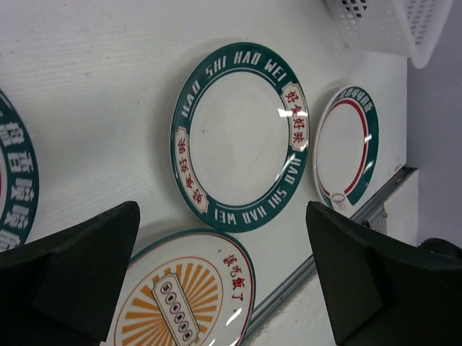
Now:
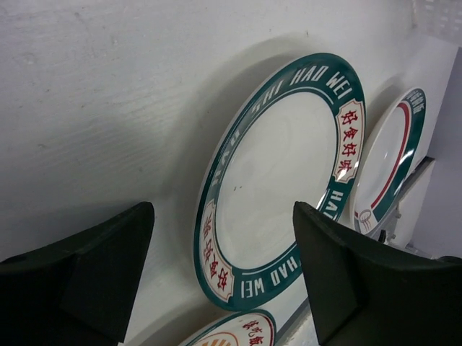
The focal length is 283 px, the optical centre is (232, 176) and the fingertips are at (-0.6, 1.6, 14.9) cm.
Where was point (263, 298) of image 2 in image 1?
[235, 228]
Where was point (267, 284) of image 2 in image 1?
[239, 220]
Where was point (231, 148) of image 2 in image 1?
[195, 95]
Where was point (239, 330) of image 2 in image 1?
[221, 264]
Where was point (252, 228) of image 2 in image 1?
[221, 169]
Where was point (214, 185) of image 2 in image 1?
[184, 116]
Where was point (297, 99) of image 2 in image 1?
[244, 76]
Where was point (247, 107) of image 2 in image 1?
[200, 66]
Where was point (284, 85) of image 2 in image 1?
[229, 62]
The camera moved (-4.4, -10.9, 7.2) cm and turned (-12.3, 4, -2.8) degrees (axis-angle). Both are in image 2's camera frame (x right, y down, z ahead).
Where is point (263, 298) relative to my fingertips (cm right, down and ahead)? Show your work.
Match in image 1: (235, 228)
Lens distortion: small
Corrected for the turn = (235, 228) rotated by (12.3, -4, 2.8) degrees = (214, 166)
Parallax in y = 166 − 298 = -132 px
Pixels from centre = 166 − 176 = -10 px
Depth = (focal length × move down − pixels from centre × move ahead) / parallax = (283 × (-10.9) − (-10) × 7.2) / (-132) = (-3084.7 − (-72)) / (-132) = -3012.7 / (-132) = 22.8 cm
Right of the camera = (x − centre x) × depth / focal length = (263 − 232) × 22.8 / 283 = 2.5 cm
Down from the camera = (y − centre y) × depth / focal length = (298 − 176) × 22.8 / 283 = 9.8 cm
From the fingertips = (right, down, depth) − fingertips = (2.5, 9.8, 22.8) − (-0.6, 1.6, 14.9) = (3.1, 8.2, 7.9) cm
Would the fingertips close on that exact spot? no
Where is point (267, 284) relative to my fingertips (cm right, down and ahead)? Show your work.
Match in image 1: (239, 220)
Lens distortion: small
Corrected for the turn = (239, 220) rotated by (12.3, -4, 2.8) degrees = (219, 159)
Parallax in y = 159 − 284 = -125 px
Pixels from centre = 159 − 176 = -17 px
Depth = (focal length × move down − pixels from centre × move ahead) / parallax = (283 × (-10.9) − (-17) × 7.2) / (-125) = (-3084.7 − (-122.4)) / (-125) = -2962.3 / (-125) = 23.7 cm
Right of the camera = (x − centre x) × depth / focal length = (267 − 232) × 23.7 / 283 = 2.9 cm
Down from the camera = (y − centre y) × depth / focal length = (284 − 176) × 23.7 / 283 = 9.0 cm
From the fingertips = (right, down, depth) − fingertips = (2.9, 9.0, 23.7) − (-0.6, 1.6, 14.9) = (3.5, 7.4, 8.8) cm
Would the fingertips close on that exact spot? no
